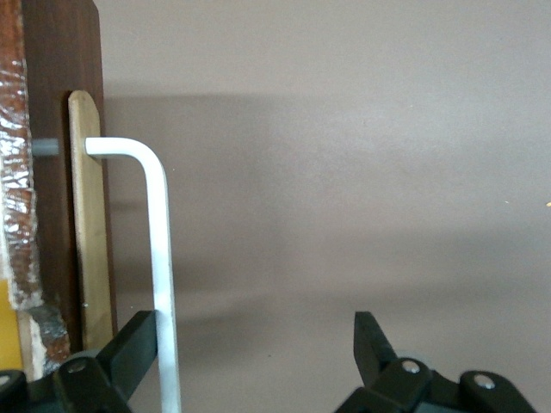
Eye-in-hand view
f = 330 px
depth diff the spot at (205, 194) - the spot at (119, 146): 5.9 inches
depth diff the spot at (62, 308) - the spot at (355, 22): -7.2 inches
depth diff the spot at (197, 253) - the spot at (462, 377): 7.3 inches
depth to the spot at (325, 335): 11.9 inches
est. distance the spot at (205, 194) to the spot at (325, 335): 6.6 inches
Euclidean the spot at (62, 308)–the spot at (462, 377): 5.7 inches
